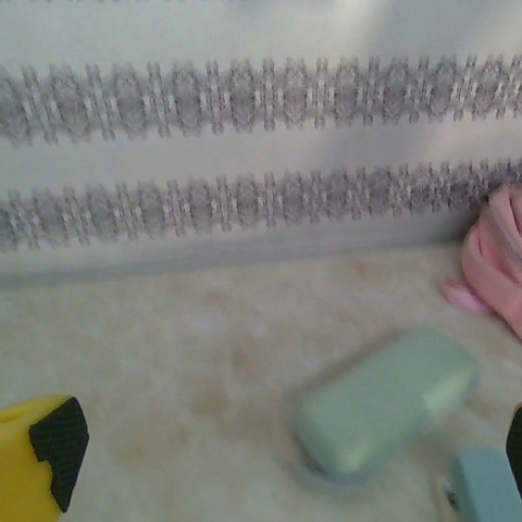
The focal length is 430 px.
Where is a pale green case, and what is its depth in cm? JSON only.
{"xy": [386, 404], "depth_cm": 35.0}
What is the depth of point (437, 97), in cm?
51.3
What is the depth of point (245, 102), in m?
0.475
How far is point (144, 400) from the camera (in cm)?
40.3
